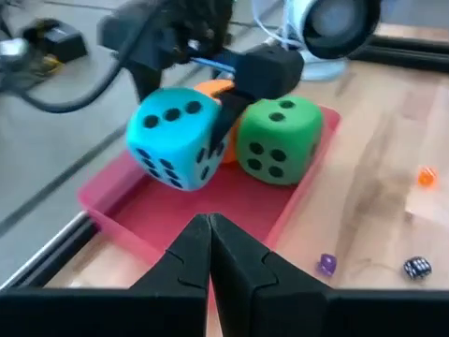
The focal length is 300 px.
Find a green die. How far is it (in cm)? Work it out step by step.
Pixel: (282, 122)
Opposite edges: (263, 181), (291, 97)
Size in pixels = √((291 - 263)² + (181 - 97)²) = 89 px
Real size ≈ 10.2 cm
Distance from the camera = focal length · real size / size in pixels = 300 · 10.2 / 89 = 34.4 cm
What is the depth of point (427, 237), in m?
0.291
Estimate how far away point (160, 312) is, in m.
0.035
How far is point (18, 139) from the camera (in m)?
2.088
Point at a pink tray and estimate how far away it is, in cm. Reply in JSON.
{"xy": [142, 211], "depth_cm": 36.1}
